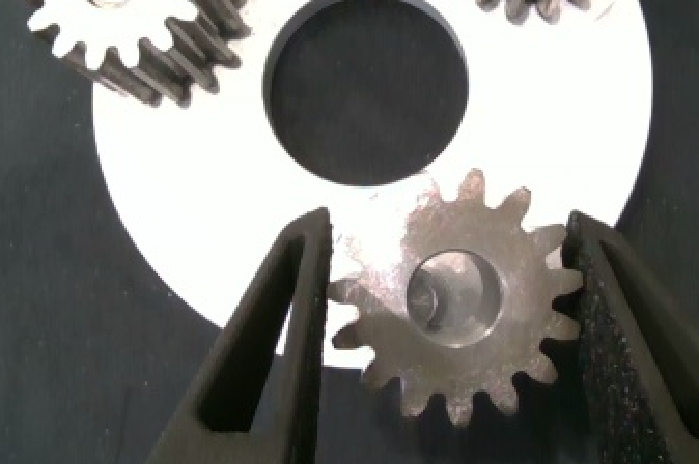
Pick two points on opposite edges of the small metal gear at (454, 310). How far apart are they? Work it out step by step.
Real span ≈ 4.1 cm
Endpoints: (363, 381), (563, 226)
Apparent span = √((563 - 363)² + (381 - 226)²) = 253 px
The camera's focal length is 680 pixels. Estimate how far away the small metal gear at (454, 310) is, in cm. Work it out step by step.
Distance from the camera = focal length · real span / apparent span = 680 · 4.1 / 253 = 11.0 cm
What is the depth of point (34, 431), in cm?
17.4
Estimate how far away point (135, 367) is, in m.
0.174
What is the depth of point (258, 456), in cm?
7.3
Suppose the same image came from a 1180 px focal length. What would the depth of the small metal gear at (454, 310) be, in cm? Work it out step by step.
Distance from the camera = focal length · real span / apparent span = 1180 · 4.1 / 253 = 19.1 cm
